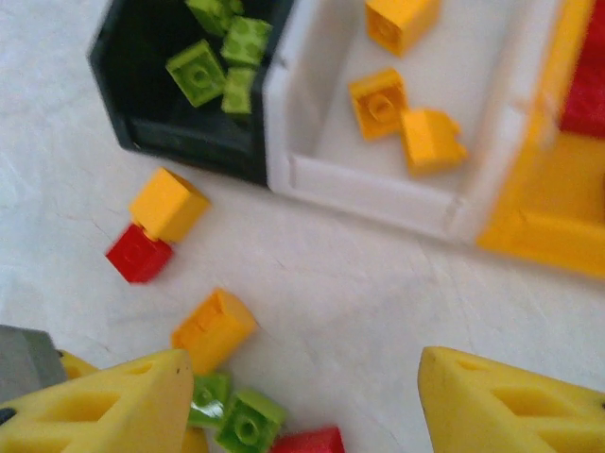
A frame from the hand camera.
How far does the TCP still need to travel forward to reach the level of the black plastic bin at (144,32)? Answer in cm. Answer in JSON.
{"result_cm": 21.9}
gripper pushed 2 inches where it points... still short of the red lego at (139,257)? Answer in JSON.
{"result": true}
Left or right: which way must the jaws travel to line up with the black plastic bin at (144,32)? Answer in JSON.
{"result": "left"}
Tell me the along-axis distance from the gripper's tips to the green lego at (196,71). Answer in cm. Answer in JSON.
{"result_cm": 22.0}
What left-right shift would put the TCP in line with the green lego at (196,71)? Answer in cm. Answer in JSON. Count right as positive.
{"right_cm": -7.6}
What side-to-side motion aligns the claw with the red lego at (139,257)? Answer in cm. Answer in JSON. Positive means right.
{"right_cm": -11.2}
